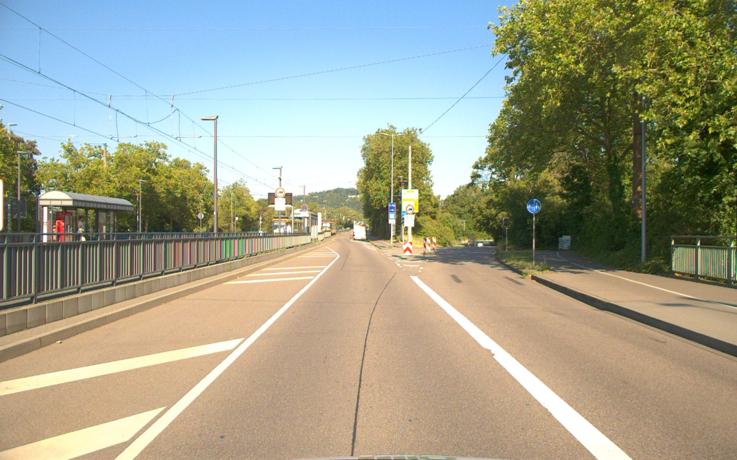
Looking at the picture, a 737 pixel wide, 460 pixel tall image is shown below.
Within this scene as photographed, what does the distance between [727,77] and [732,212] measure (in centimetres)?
523

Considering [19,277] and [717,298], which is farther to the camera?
[717,298]

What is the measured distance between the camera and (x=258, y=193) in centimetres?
3608

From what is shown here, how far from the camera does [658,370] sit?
7.30 m

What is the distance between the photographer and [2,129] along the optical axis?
46505mm

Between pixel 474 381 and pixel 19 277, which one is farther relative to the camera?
pixel 19 277

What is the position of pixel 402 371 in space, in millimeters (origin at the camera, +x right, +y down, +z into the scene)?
(312, 1567, 7000)

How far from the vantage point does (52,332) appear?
8473mm

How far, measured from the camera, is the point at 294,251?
40.7 m

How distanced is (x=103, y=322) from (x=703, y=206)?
61.5ft

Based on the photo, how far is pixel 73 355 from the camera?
25.1 feet

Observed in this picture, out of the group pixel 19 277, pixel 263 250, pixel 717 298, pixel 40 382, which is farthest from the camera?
pixel 263 250

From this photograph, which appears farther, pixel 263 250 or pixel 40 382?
pixel 263 250

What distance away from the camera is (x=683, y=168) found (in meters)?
18.6

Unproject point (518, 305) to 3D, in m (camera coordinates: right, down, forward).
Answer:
(3.25, 1.72, 14.04)

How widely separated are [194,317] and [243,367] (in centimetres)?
433

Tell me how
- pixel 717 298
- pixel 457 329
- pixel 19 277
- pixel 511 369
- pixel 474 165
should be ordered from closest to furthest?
pixel 511 369 → pixel 19 277 → pixel 457 329 → pixel 717 298 → pixel 474 165

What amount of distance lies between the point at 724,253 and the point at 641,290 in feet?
12.7

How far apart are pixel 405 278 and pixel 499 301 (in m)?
7.70

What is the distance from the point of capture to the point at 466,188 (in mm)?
72486

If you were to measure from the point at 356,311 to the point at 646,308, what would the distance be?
5.80 m

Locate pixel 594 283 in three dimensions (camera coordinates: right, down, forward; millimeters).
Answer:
(6654, 1640, 18731)

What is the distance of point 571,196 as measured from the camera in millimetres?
46485
